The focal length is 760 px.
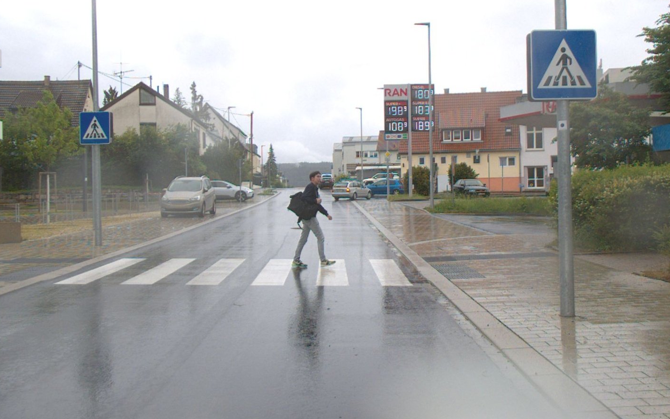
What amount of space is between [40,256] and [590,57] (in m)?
12.1

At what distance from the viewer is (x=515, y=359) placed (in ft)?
22.5

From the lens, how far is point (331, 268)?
548 inches

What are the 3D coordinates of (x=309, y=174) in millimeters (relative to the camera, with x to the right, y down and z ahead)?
(-473, -624, 14221)

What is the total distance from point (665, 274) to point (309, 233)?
20.6 feet

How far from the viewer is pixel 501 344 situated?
743 centimetres

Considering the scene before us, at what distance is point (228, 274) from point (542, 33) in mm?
6752

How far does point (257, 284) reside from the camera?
11872mm

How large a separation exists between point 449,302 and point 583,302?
7.65m

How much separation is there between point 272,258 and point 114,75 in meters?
6.45

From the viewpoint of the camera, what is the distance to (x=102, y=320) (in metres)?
18.6

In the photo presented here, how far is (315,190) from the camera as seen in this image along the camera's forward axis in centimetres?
1422

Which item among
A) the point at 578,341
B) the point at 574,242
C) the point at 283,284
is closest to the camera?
the point at 578,341

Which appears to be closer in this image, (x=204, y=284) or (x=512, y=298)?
(x=512, y=298)

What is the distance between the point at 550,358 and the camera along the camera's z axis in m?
6.63

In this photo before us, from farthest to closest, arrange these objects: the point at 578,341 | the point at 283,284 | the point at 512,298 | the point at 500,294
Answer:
the point at 283,284 > the point at 500,294 > the point at 512,298 > the point at 578,341

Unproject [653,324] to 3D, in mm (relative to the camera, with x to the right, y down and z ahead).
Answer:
(3304, 1134, 7908)

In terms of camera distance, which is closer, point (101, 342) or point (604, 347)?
point (604, 347)

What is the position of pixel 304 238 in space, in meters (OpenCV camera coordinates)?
(-0.57, 0.51, 14.32)

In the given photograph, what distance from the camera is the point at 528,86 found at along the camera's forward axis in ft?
28.1

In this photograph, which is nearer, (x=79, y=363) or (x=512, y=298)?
(x=512, y=298)

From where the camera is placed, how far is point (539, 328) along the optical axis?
8.05m

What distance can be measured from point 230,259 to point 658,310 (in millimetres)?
8998
